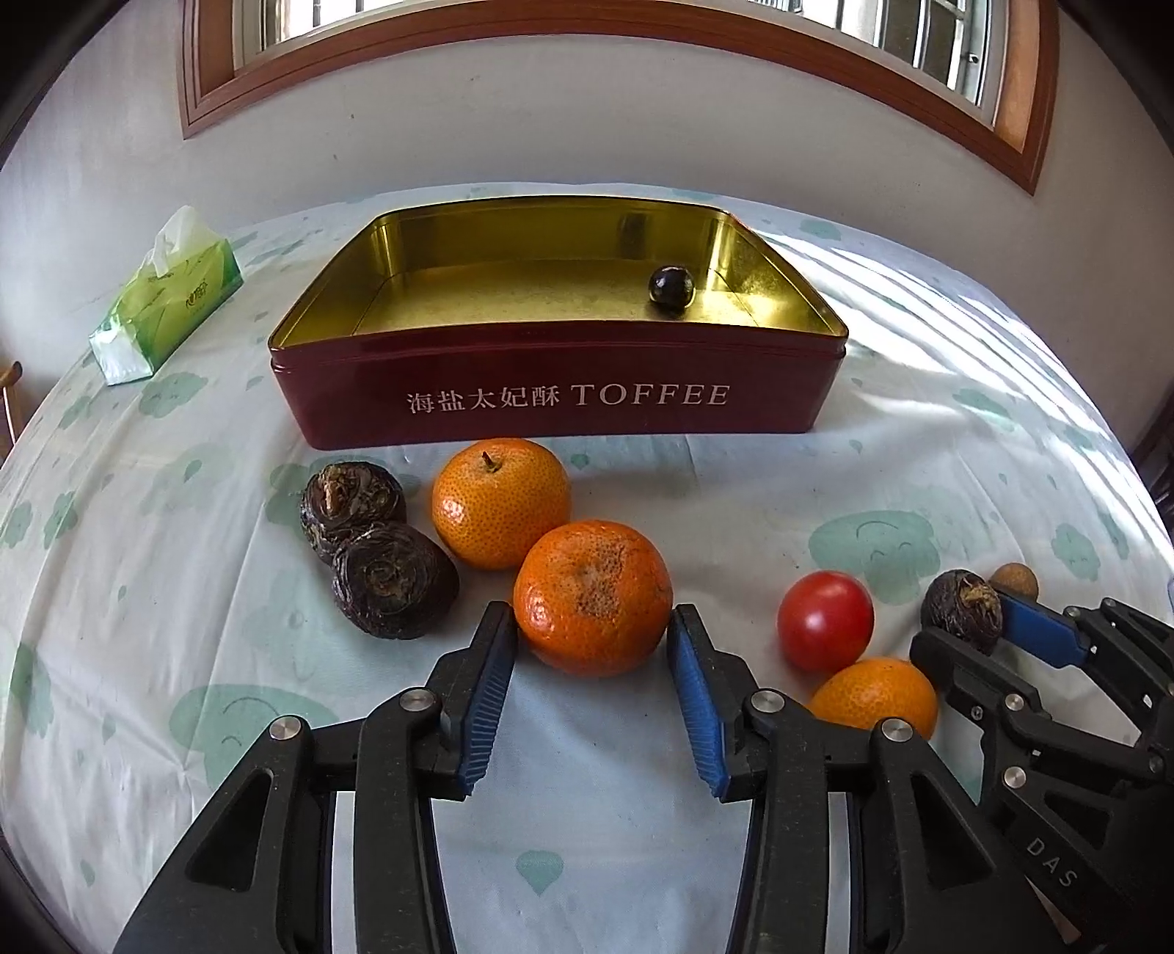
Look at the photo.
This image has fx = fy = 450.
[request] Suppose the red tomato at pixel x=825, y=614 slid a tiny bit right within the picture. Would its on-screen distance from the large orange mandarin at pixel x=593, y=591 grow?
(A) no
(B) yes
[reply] B
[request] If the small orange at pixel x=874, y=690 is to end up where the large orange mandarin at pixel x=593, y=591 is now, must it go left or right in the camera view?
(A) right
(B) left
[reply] B
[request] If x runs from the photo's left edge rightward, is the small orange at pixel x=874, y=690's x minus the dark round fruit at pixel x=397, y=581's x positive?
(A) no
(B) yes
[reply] B
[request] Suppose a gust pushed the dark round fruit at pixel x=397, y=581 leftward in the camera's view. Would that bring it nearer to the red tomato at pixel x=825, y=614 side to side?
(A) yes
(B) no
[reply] B
